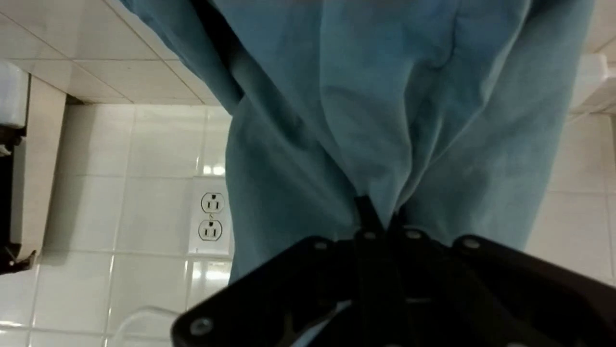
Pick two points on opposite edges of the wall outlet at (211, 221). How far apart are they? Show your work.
Physical span ≈ 11.0 cm
Opposite edges: (210, 254), (214, 176)
Span in the image = √((214 − 210)² + (254 − 176)²) = 78 px
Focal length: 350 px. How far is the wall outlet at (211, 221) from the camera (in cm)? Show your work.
Distance = focal length × physical span / span in the image = 350 × 11.0 / 78 = 49.4 cm
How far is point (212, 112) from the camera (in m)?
0.531
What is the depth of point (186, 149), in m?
0.523
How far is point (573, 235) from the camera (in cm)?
46.6
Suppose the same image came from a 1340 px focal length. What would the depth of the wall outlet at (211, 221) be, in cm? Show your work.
Distance = focal length × physical span / span in the image = 1340 × 11.0 / 78 = 189.0 cm
